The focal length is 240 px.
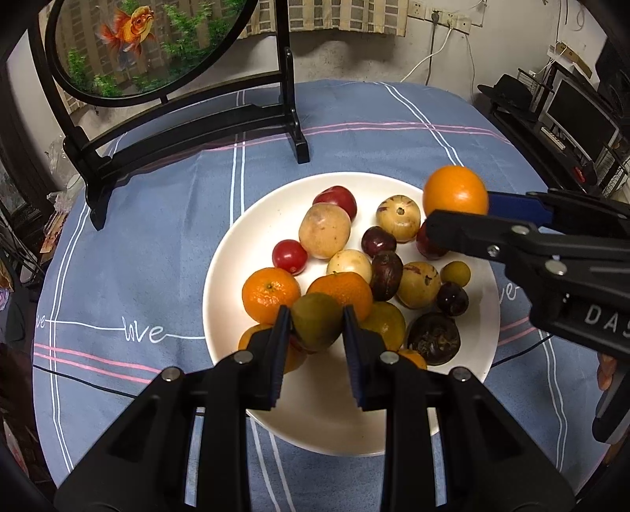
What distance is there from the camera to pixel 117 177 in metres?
0.291

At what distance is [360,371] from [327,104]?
42.4 centimetres

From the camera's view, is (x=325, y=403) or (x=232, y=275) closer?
(x=325, y=403)

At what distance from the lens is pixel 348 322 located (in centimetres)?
10.5

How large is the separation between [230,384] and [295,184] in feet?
0.669

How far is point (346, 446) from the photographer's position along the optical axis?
4.82 inches

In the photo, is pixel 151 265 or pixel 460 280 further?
pixel 151 265

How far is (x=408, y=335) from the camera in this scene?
17.2 centimetres

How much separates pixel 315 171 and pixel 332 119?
12.4 centimetres

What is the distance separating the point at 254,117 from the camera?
30.5 centimetres

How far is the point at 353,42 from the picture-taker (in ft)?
2.208

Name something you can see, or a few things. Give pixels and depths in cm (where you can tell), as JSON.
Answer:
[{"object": "small red cherry tomato", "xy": [290, 256], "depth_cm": 19.8}, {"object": "dark wrinkled brown fruit", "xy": [433, 337], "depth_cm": 15.9}, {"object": "round goldfish panel", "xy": [149, 43]}, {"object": "dull green-yellow citrus", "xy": [315, 321], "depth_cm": 10.8}, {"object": "pale striped round fruit", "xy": [398, 217], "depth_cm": 21.4}, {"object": "ribbed orange mandarin", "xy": [271, 294], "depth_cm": 16.8}]

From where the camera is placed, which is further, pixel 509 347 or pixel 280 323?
pixel 509 347

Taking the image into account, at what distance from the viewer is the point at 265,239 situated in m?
0.225

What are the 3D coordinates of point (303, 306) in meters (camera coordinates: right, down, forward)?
(-0.005, 0.027, 0.112)

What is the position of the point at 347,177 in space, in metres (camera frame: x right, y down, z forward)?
(0.034, -0.076, 0.243)

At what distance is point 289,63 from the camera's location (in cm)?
23.9

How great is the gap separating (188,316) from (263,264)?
0.294 feet
